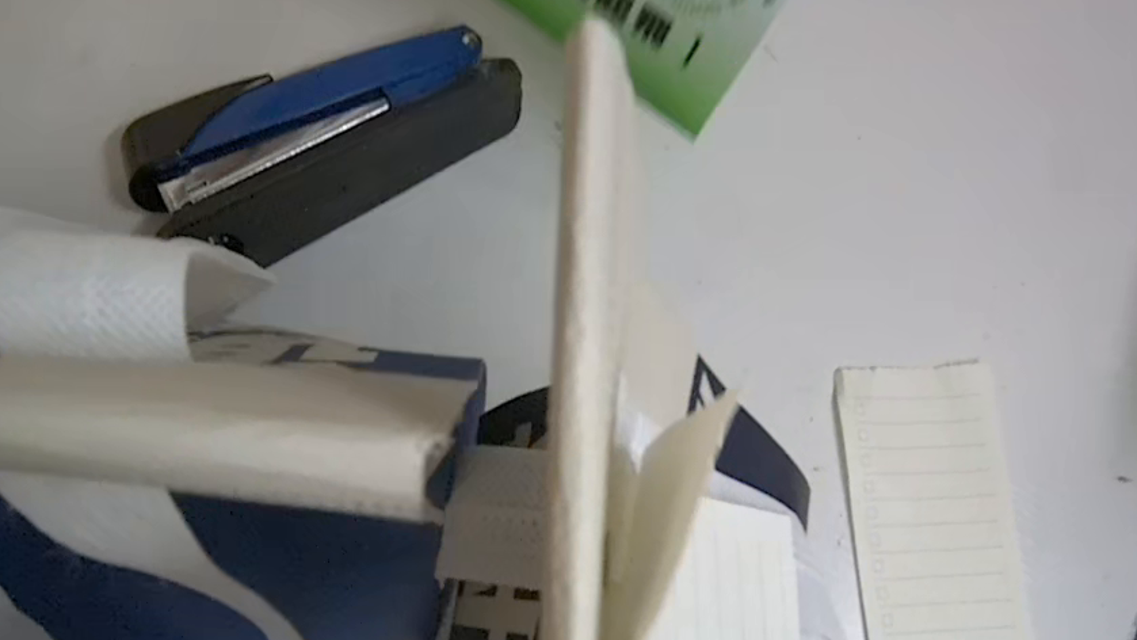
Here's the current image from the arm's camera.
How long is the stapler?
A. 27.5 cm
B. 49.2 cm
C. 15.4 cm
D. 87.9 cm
C.
